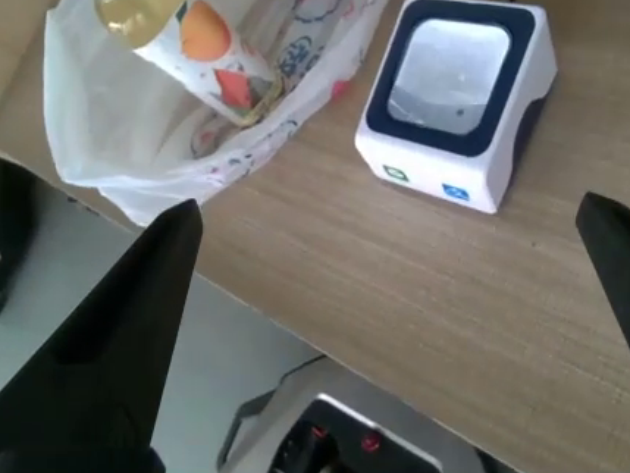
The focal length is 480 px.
(1) Looking at this photo, what's the depth of the surface at [157, 69]?
Solution: 447 mm
(2) Looking at this photo, what's the depth of the surface at [554, 196]?
Solution: 297 mm
(3) Looking at this photo, what's the depth of the surface at [206, 419]?
Solution: 1302 mm
(4) Looking at this photo, what's the depth of the surface at [128, 30]?
Solution: 324 mm
(5) Looking at this photo, what's the depth of the surface at [303, 246]?
Solution: 379 mm
(6) Looking at this photo, what's the depth of the surface at [266, 66]?
Solution: 410 mm
(7) What's the distance to the surface at [369, 244] from the camera position?
Solution: 352 mm
